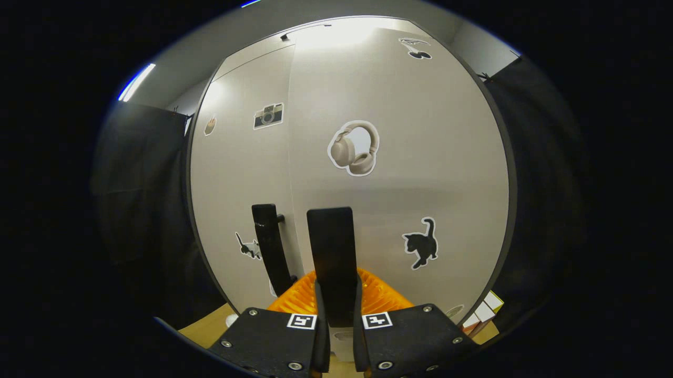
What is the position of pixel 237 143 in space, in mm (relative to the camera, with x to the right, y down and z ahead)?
(-147, -84, 207)

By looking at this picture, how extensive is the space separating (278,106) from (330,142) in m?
0.104

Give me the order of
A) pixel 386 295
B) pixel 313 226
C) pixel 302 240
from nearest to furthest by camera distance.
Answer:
pixel 386 295 → pixel 313 226 → pixel 302 240

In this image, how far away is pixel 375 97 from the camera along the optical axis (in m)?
0.163

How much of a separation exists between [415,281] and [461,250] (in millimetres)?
69

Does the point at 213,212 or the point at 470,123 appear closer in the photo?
the point at 470,123

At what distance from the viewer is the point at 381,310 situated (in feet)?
0.247

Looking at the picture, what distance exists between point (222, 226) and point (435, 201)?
297 millimetres

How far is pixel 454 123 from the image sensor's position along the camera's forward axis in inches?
5.62

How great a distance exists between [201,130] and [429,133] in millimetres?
390

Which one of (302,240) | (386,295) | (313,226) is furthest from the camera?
(302,240)

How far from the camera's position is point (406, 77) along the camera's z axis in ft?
0.497

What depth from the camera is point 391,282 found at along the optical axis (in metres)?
0.161

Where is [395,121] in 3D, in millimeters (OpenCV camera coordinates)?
(62, -89, 159)

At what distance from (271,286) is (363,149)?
24.7 centimetres

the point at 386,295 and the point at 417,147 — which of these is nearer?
the point at 386,295

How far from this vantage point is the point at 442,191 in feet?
0.494

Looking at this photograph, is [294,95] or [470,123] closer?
[470,123]

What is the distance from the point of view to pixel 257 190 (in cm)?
19.9

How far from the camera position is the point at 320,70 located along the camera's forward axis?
176 mm

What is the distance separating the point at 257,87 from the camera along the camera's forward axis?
0.203 metres

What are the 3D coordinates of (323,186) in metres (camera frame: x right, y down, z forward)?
(-0.015, -0.008, 0.177)

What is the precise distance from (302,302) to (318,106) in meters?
0.219
